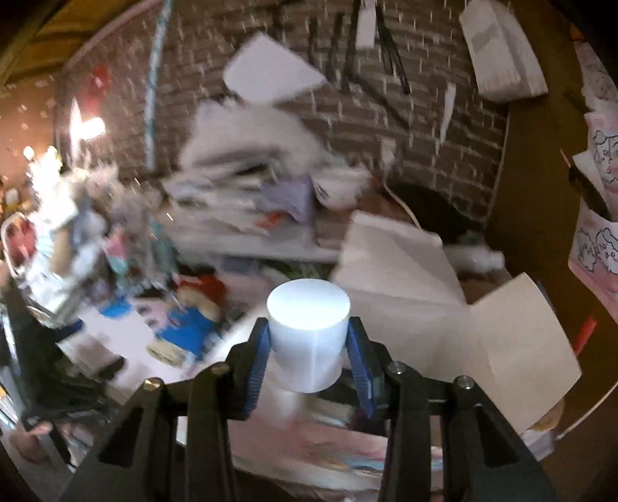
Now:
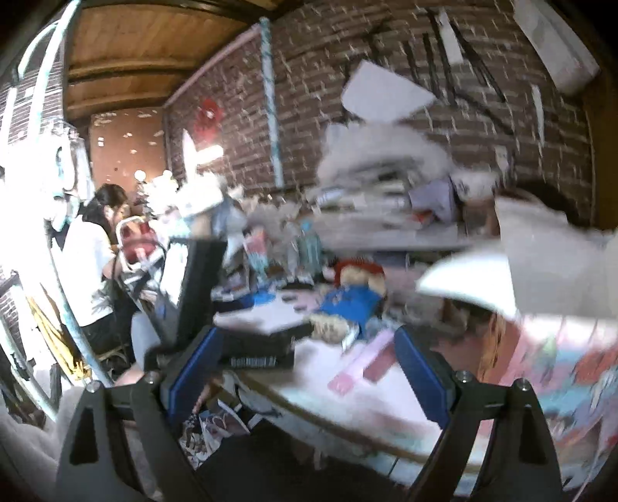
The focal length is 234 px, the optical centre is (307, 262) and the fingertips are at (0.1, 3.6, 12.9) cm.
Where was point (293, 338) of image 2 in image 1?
[117, 374]
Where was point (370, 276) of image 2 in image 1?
[203, 302]
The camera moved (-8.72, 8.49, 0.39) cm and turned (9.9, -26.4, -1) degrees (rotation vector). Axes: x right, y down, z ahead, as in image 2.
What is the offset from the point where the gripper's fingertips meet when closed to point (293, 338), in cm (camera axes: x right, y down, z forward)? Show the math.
Match in image 1: (117, 374)
Lens distortion: too large to triangulate
Depth ~ 19.8 cm
Right of the camera ~ -1.2 cm
Down from the camera ~ 6.7 cm
From the fingertips = (right, down, depth) - fingertips = (-1.2, 6.7, 19.8) - (0.1, 3.6, 12.9) = (-1.3, 3.1, 6.9) cm
Is that point where the fingertips would close? no
